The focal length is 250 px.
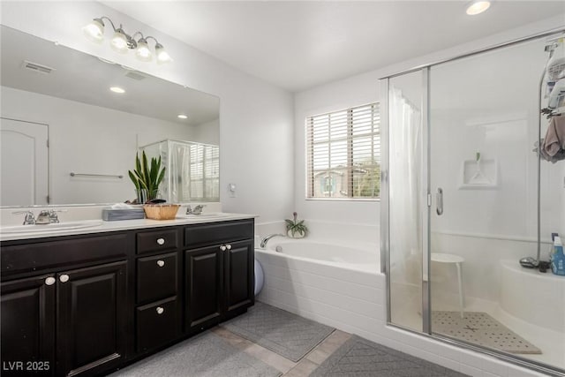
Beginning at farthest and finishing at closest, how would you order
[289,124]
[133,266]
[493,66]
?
[289,124]
[493,66]
[133,266]

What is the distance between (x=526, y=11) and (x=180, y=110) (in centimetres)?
296

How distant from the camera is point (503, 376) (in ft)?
4.52

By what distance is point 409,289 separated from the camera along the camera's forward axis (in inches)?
71.9

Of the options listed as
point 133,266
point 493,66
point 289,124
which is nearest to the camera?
point 133,266

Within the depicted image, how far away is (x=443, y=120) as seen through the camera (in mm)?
2312

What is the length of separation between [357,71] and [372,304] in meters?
2.51

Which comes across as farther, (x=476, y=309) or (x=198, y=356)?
(x=476, y=309)

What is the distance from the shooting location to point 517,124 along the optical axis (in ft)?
6.89

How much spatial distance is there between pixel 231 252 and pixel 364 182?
72.3 inches

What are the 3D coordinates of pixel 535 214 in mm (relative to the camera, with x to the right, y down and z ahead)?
(2101, 220, 2049)

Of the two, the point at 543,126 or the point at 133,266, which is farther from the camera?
the point at 543,126

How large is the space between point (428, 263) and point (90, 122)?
8.72 ft

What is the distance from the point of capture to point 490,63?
220 cm

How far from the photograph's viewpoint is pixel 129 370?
1.46 m

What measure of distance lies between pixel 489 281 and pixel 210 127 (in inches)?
116

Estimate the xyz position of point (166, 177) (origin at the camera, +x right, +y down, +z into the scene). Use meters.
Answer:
(-1.02, -0.10, 2.17)

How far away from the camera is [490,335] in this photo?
1695 millimetres

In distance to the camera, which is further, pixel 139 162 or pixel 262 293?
pixel 262 293

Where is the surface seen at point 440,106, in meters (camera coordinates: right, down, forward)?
(1.44, -0.75, 2.24)

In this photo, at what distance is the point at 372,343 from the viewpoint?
1.77m

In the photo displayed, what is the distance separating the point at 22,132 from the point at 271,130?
7.54 feet

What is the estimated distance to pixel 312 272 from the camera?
2.13 m
